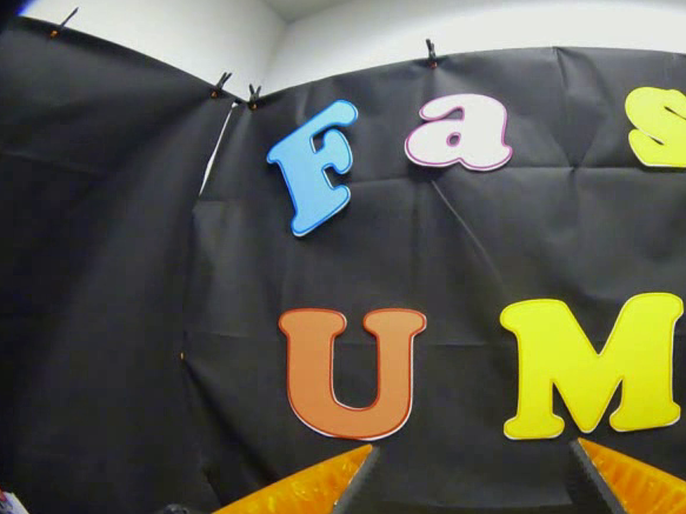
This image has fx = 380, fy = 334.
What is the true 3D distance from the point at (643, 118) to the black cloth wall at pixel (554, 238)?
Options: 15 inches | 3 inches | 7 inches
15 inches

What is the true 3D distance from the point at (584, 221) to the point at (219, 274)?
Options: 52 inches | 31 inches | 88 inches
31 inches

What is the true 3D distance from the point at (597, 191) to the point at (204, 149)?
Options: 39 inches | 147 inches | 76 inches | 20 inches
39 inches

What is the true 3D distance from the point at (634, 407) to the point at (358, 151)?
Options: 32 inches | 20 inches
32 inches

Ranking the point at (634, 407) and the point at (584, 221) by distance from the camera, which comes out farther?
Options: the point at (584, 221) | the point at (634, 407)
the point at (584, 221)

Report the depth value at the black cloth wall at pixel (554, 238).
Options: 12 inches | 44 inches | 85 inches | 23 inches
23 inches

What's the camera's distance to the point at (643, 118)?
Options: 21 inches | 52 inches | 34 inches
21 inches

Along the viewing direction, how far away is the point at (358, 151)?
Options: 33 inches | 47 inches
33 inches

